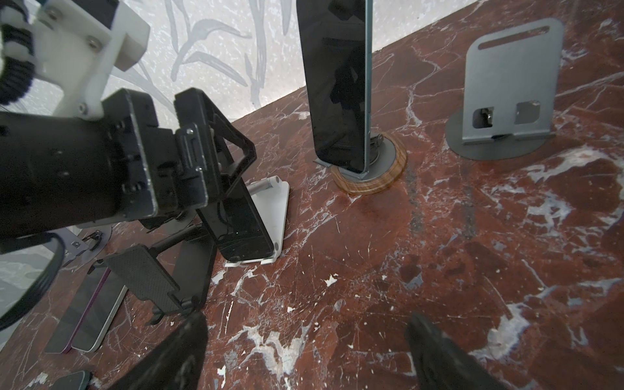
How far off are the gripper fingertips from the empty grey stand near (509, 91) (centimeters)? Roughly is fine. 23
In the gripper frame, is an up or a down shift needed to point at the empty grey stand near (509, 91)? up
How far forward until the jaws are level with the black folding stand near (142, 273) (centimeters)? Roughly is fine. 12
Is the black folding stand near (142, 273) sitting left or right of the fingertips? left
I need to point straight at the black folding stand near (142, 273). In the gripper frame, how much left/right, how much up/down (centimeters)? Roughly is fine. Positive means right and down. -18, 10
